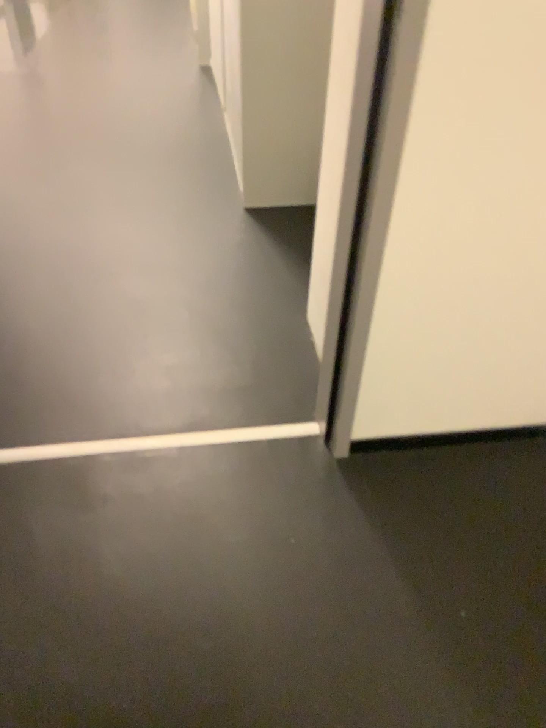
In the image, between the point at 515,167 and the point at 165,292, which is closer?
the point at 515,167

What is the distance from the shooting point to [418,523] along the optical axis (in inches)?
51.7

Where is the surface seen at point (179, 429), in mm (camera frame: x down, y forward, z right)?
(185, 1502, -234)

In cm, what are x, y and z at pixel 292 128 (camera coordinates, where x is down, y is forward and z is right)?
(-86, 226, 8)

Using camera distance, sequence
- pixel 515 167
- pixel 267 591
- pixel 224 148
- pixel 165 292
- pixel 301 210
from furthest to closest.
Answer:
pixel 224 148, pixel 301 210, pixel 165 292, pixel 267 591, pixel 515 167

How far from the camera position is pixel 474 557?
1253mm

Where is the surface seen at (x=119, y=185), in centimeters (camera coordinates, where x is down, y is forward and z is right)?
(-74, 258, -66)

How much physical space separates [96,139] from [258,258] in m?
1.39

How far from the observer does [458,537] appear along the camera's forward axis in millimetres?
1289

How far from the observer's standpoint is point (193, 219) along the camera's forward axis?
92.9 inches

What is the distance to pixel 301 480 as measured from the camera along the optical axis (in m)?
1.40

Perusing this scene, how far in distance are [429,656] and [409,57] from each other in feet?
3.33

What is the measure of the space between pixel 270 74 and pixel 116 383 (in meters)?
1.26

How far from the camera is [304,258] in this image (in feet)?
7.11

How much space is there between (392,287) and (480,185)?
9.4 inches

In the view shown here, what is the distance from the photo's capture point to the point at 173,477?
4.57ft

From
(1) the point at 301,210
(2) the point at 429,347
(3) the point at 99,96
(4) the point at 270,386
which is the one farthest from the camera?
(3) the point at 99,96

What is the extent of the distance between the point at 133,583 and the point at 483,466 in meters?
0.85

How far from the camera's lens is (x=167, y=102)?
3436mm

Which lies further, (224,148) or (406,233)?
(224,148)

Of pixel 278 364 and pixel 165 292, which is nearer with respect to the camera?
pixel 278 364

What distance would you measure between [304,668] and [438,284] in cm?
76

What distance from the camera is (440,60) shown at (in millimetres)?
881
